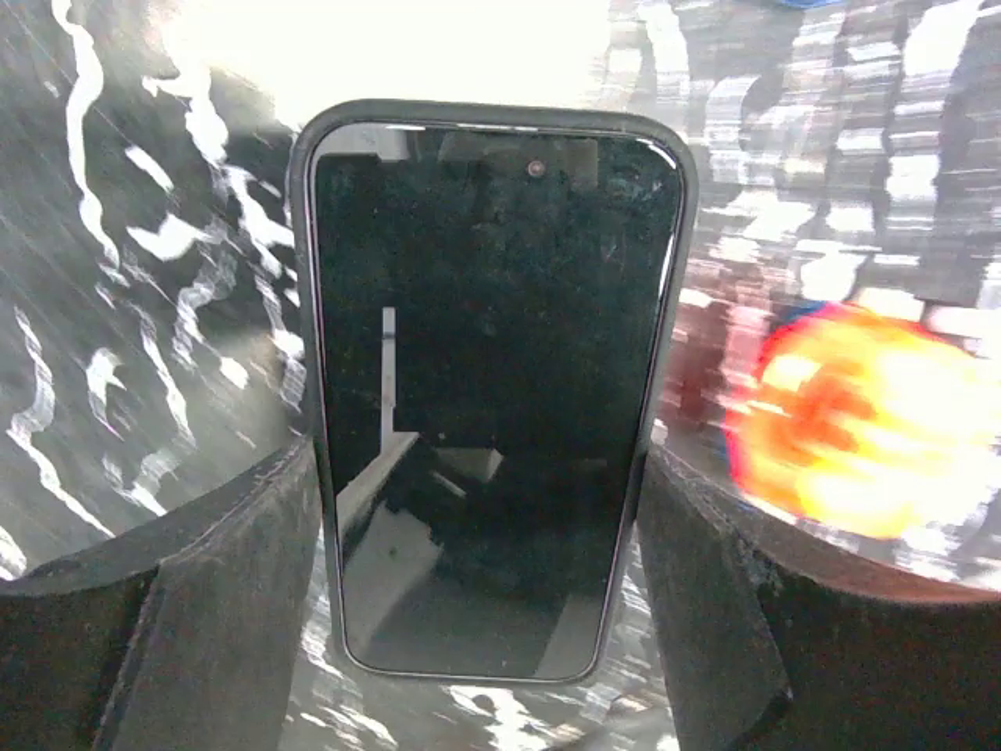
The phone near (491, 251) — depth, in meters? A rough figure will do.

The camera is 0.11 meters from the phone near (491, 251).

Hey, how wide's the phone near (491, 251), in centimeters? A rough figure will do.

Best guess: 7 centimeters.

